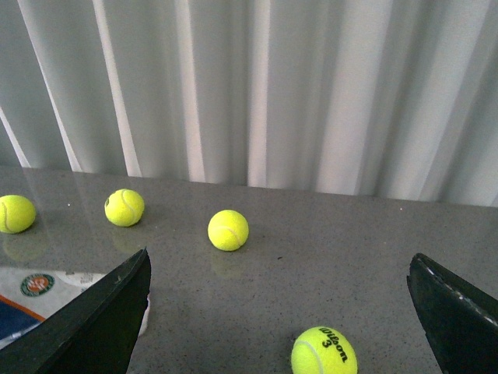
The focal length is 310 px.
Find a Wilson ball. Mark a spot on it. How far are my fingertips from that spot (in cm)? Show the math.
Where the fingertips would meet: pixel (273, 260), depth: about 10.0 cm
Wilson ball: pixel (324, 353), depth: about 30.1 cm
Forward = object depth - fingertip depth = 30.1 - 10.0 = 20.1 cm
Right of the fingertips: about 6.5 cm
Down from the fingertips: about 13.6 cm
Straight-line distance = sqrt(forward^2 + right^2 + down^2) = sqrt(20.1^2 + 6.5^2 + 13.6^2) = 25.1 cm
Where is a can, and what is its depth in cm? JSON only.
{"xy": [36, 289], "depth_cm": 44.7}
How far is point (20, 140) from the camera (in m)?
0.744
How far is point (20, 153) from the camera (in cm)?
77.0
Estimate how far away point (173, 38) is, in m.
0.592
